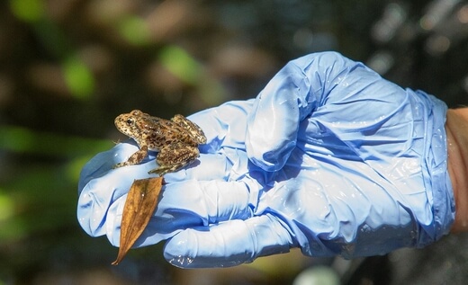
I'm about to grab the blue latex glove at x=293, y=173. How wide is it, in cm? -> approx. 8.9 cm
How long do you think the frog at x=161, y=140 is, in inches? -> approx. 1.7 in
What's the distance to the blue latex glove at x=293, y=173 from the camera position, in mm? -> approx. 411 mm
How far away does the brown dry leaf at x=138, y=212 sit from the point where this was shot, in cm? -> approx. 36.8 cm
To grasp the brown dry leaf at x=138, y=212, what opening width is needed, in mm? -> approx. 13 mm
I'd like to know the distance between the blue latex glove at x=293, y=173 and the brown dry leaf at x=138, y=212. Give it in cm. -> approx. 8.6 cm
